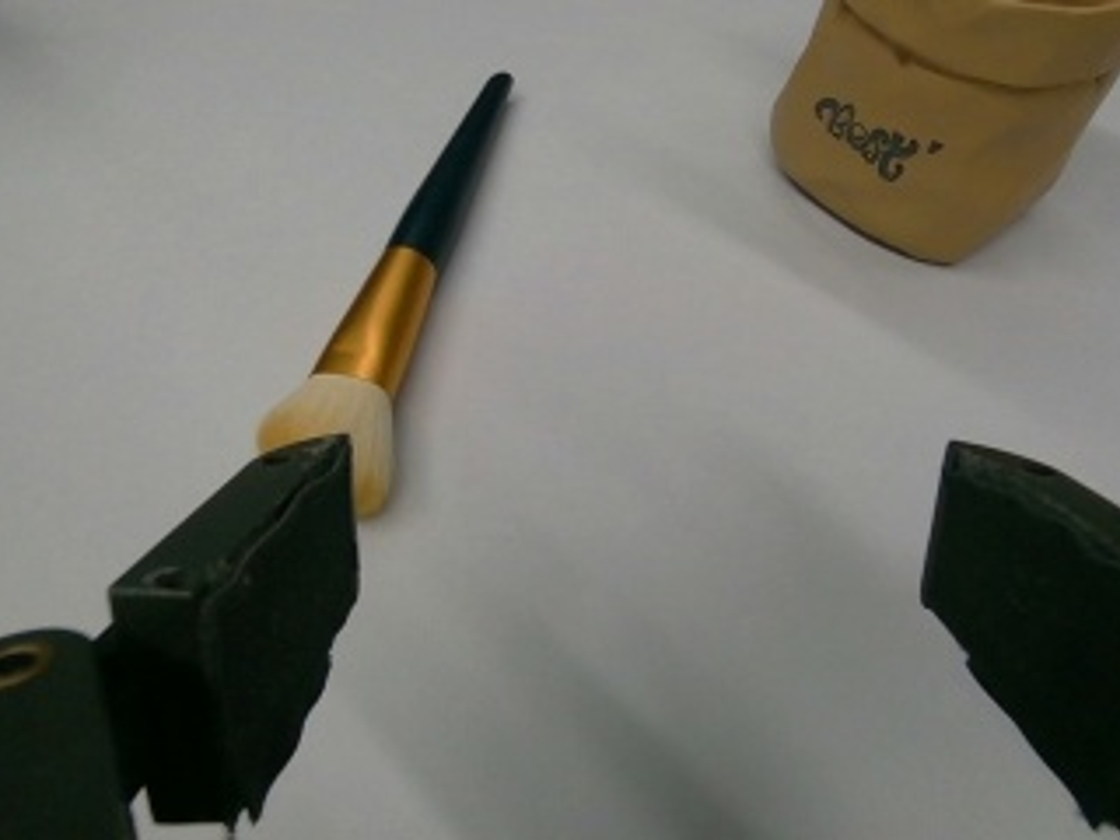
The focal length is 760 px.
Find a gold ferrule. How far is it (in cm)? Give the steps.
Pixel: (369, 351)
Edge pixels: (351, 306), (417, 330)
Size in the image = sqrt((417 - 351)^2 + (330 - 306)^2) = 70 px
Real size ≈ 1.9 cm
Distance = focal length * real size / size in the image = 760 * 1.9 / 70 = 20.6 cm
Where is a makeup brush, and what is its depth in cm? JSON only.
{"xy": [341, 400], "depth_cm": 18.3}
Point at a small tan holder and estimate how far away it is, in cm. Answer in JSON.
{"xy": [946, 92], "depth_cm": 18.5}
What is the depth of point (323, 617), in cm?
8.2
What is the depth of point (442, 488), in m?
0.187
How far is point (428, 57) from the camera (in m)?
0.292
